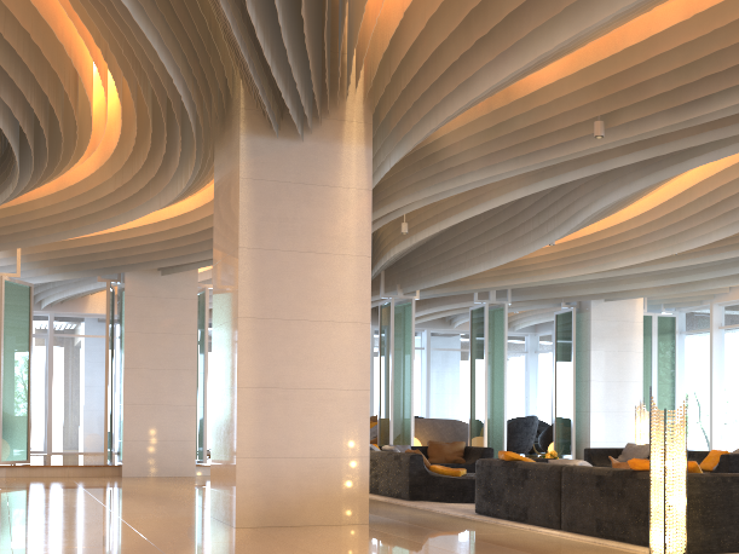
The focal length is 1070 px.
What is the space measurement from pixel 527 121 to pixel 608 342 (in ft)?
40.5

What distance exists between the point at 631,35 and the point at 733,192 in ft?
16.5

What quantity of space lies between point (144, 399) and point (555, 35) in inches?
510

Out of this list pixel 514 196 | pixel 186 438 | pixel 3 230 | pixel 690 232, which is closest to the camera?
pixel 514 196

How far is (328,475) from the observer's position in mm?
9738

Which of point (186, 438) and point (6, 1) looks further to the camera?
point (186, 438)

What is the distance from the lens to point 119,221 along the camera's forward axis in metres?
14.4

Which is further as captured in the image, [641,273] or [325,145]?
[641,273]

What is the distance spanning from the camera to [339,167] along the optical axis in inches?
400

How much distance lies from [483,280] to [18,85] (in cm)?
1190

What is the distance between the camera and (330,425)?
386 inches

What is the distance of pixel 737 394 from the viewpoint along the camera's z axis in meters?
21.2

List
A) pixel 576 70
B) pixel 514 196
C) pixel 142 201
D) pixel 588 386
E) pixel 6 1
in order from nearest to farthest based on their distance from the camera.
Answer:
pixel 6 1
pixel 576 70
pixel 514 196
pixel 142 201
pixel 588 386

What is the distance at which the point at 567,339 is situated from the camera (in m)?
22.2

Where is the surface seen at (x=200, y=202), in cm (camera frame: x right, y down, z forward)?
(-232, -100, 1514)

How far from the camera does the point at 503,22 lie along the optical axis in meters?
7.83

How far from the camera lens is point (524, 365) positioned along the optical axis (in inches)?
1167

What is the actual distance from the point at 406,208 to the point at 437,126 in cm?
345

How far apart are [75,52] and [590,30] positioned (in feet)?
14.5

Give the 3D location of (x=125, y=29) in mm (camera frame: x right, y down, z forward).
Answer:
(-1721, -1731, 7979)

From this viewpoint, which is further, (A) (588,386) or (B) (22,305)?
(A) (588,386)

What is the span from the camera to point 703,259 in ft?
54.4

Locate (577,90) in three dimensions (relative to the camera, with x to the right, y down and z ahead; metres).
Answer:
(1.84, -1.64, 9.65)
